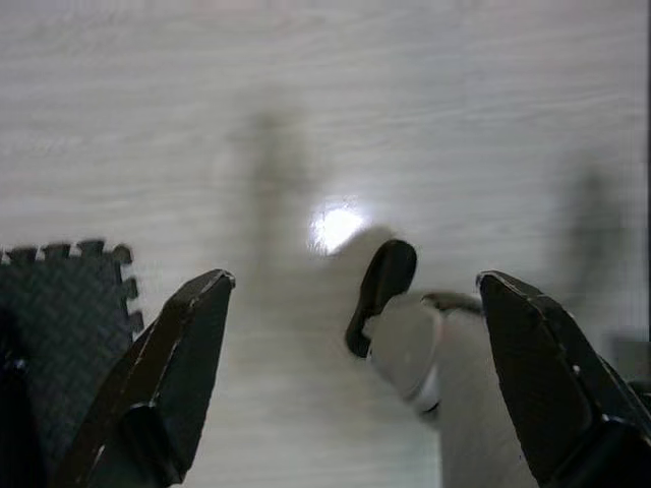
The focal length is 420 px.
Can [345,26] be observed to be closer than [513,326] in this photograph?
No

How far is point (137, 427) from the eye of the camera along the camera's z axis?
0.065 m

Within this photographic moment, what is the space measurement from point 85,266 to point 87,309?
0.221ft

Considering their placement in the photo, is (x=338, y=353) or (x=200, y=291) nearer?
(x=200, y=291)

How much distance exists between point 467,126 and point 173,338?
25.05 inches

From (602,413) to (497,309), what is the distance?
38mm

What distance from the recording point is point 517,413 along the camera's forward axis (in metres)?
0.087

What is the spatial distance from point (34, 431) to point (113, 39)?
0.623m

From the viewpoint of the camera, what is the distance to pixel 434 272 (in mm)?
657

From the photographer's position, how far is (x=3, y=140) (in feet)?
2.038

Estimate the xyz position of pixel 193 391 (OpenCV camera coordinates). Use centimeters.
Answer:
(-2.6, 3.0, 8.0)

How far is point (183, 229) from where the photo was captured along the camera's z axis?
64.4cm

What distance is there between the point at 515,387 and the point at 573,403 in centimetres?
2.0

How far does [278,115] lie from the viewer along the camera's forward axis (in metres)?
0.627

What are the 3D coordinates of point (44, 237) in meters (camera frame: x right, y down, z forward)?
(-0.445, -0.002, 0.641)

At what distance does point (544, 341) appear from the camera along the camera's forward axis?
78mm

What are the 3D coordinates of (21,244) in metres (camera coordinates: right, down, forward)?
(-0.481, 0.009, 0.641)

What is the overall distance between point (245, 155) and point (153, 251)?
211 millimetres

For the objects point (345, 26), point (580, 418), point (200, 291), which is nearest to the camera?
point (580, 418)

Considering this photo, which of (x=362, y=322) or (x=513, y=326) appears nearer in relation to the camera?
(x=513, y=326)

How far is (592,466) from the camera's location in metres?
0.068

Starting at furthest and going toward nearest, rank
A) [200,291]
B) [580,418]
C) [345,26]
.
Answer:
[345,26]
[200,291]
[580,418]

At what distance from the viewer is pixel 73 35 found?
0.607 meters
